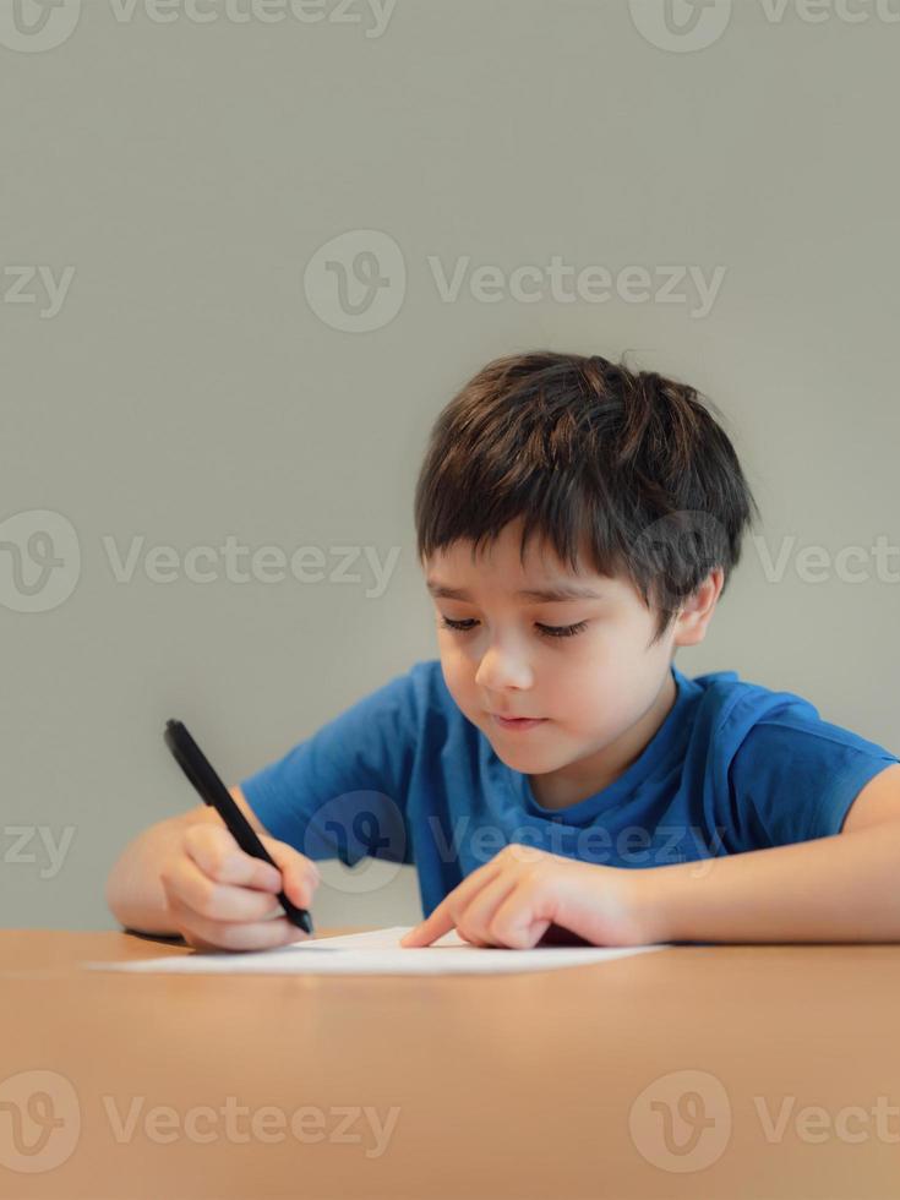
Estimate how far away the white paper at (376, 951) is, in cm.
84.1
